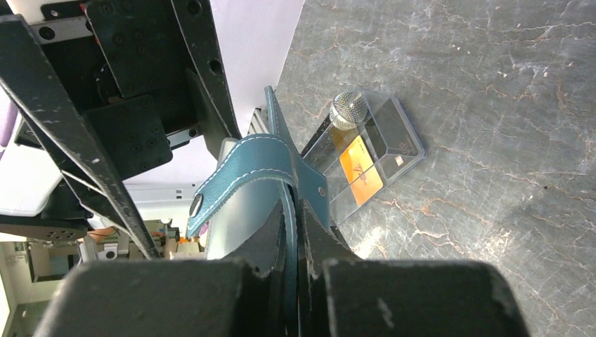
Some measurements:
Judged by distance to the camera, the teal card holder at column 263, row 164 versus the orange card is closer.
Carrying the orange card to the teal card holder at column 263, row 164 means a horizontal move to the left in the frame.
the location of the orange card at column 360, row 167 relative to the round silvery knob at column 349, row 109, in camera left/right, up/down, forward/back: 0.02 m right, 0.08 m down and 0.03 m forward
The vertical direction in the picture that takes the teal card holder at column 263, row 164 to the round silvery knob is up.
